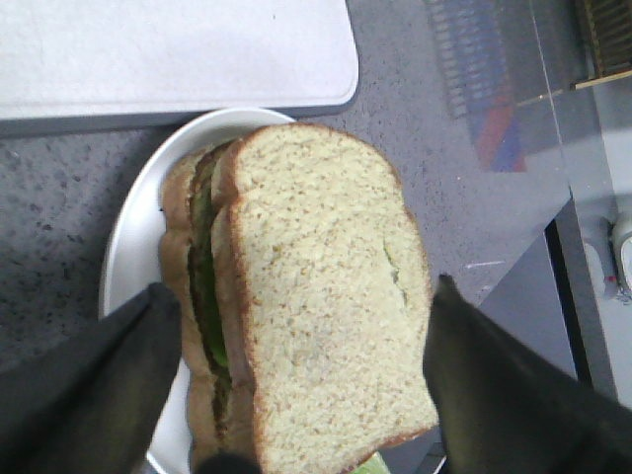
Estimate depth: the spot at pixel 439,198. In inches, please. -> ~17.5 in
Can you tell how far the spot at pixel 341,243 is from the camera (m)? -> ~0.209 m
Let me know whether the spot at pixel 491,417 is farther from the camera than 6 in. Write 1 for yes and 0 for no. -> 0
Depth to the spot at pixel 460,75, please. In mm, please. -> ~535 mm
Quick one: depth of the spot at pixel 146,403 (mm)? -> ~98 mm
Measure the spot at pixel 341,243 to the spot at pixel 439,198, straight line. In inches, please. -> ~10.1 in
